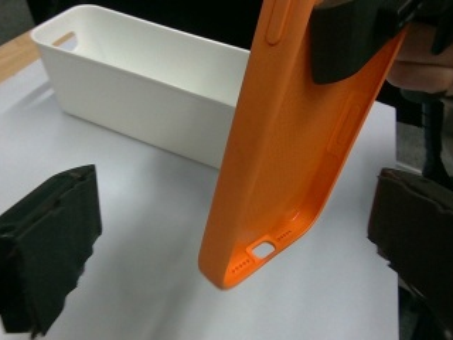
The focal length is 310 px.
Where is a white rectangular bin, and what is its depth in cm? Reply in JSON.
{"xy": [140, 85], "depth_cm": 28.2}
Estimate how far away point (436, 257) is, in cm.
6.7
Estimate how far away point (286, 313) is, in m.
0.25
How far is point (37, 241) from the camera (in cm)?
6.6
